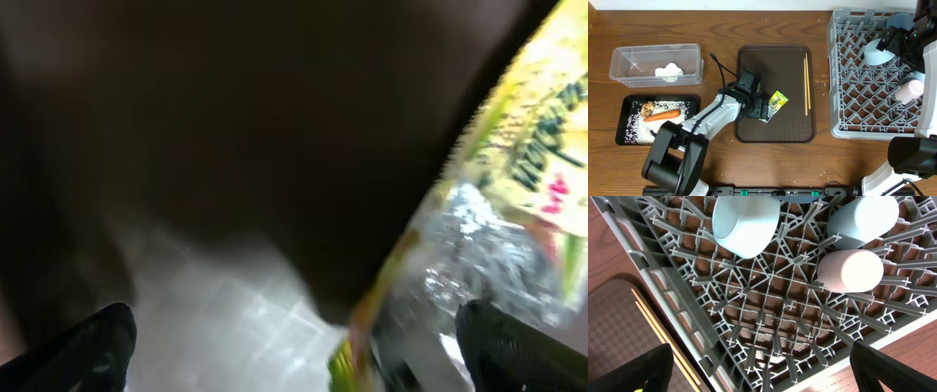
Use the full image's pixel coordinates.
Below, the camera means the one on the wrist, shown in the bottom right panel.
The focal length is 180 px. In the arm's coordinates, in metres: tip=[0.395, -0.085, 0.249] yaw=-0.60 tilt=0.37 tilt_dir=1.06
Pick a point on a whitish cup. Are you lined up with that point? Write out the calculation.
Whitish cup: at (849, 272)
Going straight down, the gripper lands at: (765, 303)
Offset right in the picture ≈ 0.114 m
Offset up in the picture ≈ 0.056 m
Picture right, in the arm's axes = (cos(yaw), sin(yaw)) = (cos(-0.60), sin(-0.60)) = (0.825, -0.565)
Picture up, in the arm's axes = (-sin(yaw), cos(yaw)) = (0.565, 0.825)
Move = offset right × picture right + offset up × picture up = 0.114 × (0.825, -0.565) + 0.056 × (0.565, 0.825) = (0.126, -0.018) m
Target = tip + move = (0.395, -0.085) + (0.126, -0.018) = (0.521, -0.103) m
Distance to move = √(0.126² + (-0.018)²) = 0.127 m
Lined up (within 0.02 m)? 0.127 ≥ 0.02, so no
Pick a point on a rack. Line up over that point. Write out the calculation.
Rack: at (768, 326)
Going straight down, the gripper lands at: (765, 303)
Offset right in the picture ≈ 0.005 m
Offset up in the picture ≈ -0.048 m
Picture right, in the arm's axes = (cos(yaw), sin(yaw)) = (cos(-0.60), sin(-0.60)) = (0.825, -0.565)
Picture up, in the arm's axes = (-sin(yaw), cos(yaw)) = (0.565, 0.825)
Move = offset right × picture right + offset up × picture up = 0.005 × (0.825, -0.565) + (-0.048) × (0.565, 0.825) = (-0.023, -0.042) m
Target = tip + move = (0.395, -0.085) + (-0.023, -0.042) = (0.372, -0.127) m
Distance to move = √((-0.023)² + (-0.042)²) = 0.048 m
Lined up before the move (within 0.02 m)? 0.048 ≥ 0.02, so no
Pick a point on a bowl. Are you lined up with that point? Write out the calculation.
Bowl: at (746, 226)
Going straight down, the gripper lands at: (765, 303)
Offset right in the picture ≈ -0.025 m
Offset up in the picture ≈ 0.113 m
Picture right, in the arm's axes = (cos(yaw), sin(yaw)) = (cos(-0.60), sin(-0.60)) = (0.825, -0.565)
Picture up, in the arm's axes = (-sin(yaw), cos(yaw)) = (0.565, 0.825)
Move = offset right × picture right + offset up × picture up = -0.025 × (0.825, -0.565) + 0.113 × (0.565, 0.825) = (0.043, 0.107) m
Target = tip + move = (0.395, -0.085) + (0.043, 0.107) = (0.438, 0.022) m
Distance to move = √(0.043² + 0.107²) = 0.115 m
Lined up (within 0.02 m)? 0.115 ≥ 0.02, so no
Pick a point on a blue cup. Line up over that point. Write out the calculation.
Blue cup: at (863, 217)
Going straight down, the gripper lands at: (765, 303)
Offset right in the picture ≈ 0.130 m
Offset up in the picture ≈ 0.127 m
Picture right, in the arm's axes = (cos(yaw), sin(yaw)) = (cos(-0.60), sin(-0.60)) = (0.825, -0.565)
Picture up, in the arm's axes = (-sin(yaw), cos(yaw)) = (0.565, 0.825)
Move = offset right × picture right + offset up × picture up = 0.130 × (0.825, -0.565) + 0.127 × (0.565, 0.825) = (0.179, 0.031) m
Target = tip + move = (0.395, -0.085) + (0.179, 0.031) = (0.574, -0.054) m
Distance to move = √(0.179² + 0.031²) = 0.182 m
Lined up before the move (within 0.02 m)? 0.182 ≥ 0.02, so no
